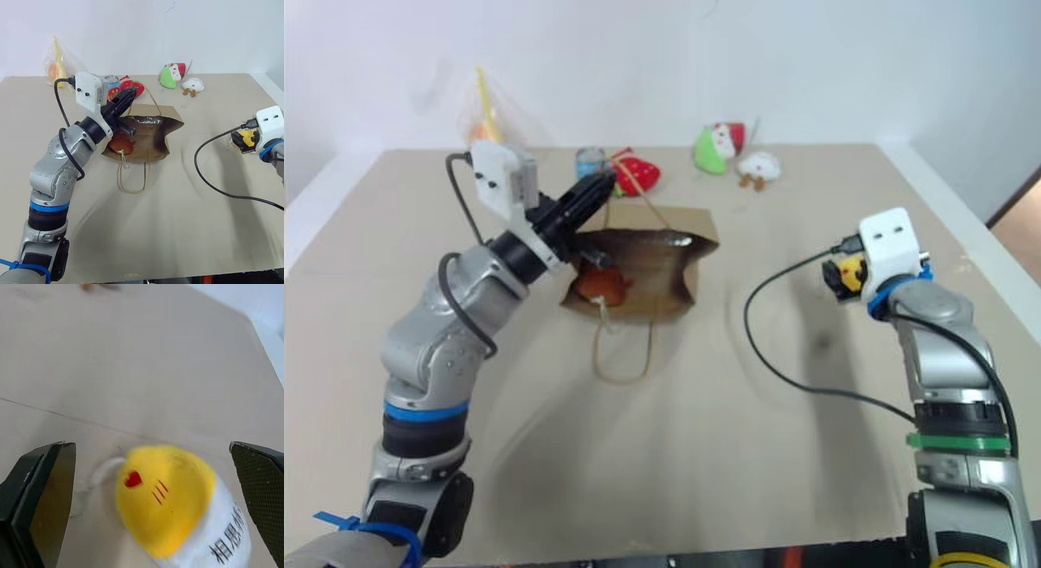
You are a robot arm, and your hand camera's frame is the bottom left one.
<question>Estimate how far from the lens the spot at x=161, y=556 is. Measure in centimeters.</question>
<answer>13.3 centimeters</answer>
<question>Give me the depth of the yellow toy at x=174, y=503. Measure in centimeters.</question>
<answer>13.3 centimeters</answer>
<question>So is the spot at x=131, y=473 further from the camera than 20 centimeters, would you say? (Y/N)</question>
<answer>N</answer>
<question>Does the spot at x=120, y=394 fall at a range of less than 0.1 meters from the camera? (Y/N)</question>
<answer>N</answer>
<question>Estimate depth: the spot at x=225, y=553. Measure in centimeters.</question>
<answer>12.9 centimeters</answer>
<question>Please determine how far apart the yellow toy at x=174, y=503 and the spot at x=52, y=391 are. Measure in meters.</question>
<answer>0.127 meters</answer>
